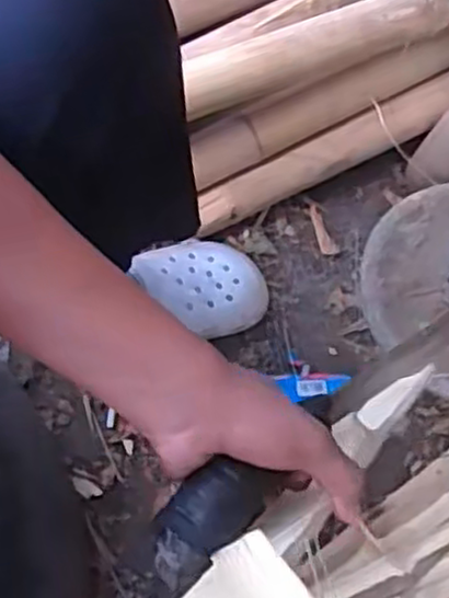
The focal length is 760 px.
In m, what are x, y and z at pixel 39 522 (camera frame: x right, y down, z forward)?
(-0.160, 0.189, 0.658)

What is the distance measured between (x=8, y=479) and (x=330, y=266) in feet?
1.50

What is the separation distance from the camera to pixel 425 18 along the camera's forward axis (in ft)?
2.67

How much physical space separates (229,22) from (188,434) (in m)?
0.58

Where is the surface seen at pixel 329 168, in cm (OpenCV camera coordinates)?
(11.9, -15.5, 90.2)

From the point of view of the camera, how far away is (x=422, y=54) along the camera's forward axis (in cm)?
88.4

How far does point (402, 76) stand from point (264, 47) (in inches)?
7.86

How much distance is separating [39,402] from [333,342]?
342 mm

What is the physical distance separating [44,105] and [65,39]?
8.8cm

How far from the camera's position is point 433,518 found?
0.83 metres

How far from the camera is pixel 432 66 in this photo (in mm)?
901

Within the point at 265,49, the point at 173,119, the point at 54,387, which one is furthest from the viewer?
the point at 54,387

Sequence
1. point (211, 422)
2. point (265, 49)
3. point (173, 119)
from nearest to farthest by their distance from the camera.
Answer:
point (211, 422), point (173, 119), point (265, 49)

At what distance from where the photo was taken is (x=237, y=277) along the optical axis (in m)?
0.85

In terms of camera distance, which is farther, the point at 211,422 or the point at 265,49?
the point at 265,49

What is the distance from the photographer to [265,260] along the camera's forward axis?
930mm

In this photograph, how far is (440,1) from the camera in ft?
2.65

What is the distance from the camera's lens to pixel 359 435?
54.3cm

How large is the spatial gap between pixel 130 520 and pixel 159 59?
49.8cm

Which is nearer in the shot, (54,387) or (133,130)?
(133,130)

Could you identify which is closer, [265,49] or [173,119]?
[173,119]

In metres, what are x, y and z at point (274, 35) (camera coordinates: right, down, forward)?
(0.052, -0.281, 0.799)

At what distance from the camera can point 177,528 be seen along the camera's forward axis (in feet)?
1.36
